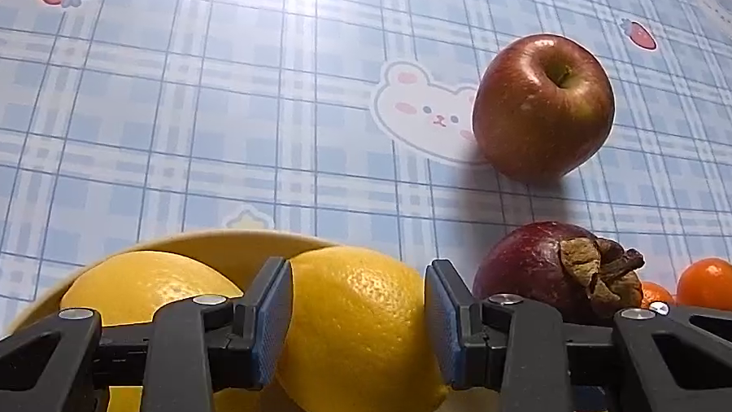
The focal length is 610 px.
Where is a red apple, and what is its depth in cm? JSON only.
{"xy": [546, 104], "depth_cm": 23.4}
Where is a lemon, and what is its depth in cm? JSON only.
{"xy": [356, 361], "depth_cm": 14.0}
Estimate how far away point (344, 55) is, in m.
0.280
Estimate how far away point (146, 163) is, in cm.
22.2
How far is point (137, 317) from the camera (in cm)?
13.3
